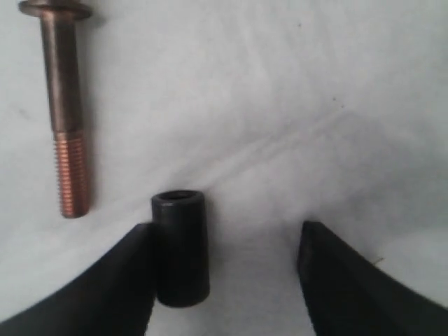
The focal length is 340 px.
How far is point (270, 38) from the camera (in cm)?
11.7
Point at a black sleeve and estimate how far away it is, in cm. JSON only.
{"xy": [180, 260], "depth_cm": 11.0}
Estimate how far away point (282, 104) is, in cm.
12.0
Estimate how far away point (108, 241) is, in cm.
12.7
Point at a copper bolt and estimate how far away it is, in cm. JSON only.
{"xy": [66, 111], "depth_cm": 11.3}
